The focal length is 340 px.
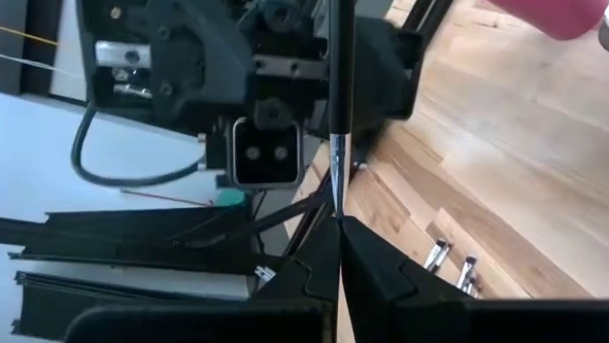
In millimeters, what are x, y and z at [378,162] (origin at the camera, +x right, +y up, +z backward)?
(142, 18, -636)

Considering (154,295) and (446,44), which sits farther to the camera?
(154,295)

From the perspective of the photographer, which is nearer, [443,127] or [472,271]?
[472,271]

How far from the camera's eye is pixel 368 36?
164 millimetres

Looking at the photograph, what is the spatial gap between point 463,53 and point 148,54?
49.5 cm

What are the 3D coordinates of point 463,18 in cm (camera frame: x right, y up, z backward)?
(25.5, 24.7, -52.8)

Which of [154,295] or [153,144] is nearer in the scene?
[154,295]

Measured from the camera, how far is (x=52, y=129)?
3.27 meters

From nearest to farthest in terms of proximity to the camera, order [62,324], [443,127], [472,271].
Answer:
[472,271]
[443,127]
[62,324]

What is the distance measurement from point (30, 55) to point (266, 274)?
3414 millimetres

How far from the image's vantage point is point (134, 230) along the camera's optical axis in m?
3.11

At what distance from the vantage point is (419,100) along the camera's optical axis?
0.58 m

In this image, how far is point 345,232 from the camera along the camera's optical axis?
91 mm

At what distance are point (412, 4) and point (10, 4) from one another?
3442 mm

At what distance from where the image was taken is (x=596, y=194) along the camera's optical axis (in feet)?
1.05

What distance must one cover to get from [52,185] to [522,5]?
13.047 ft

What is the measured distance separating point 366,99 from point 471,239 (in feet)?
1.12

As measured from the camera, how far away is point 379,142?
649 millimetres

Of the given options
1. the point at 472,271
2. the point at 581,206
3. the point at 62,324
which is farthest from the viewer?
the point at 62,324

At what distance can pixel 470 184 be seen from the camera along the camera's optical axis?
0.45 meters

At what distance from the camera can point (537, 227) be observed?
0.36m

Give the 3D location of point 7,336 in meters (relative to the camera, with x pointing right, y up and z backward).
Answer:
(-2.317, -1.286, -2.632)

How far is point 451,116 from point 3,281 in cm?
342.6
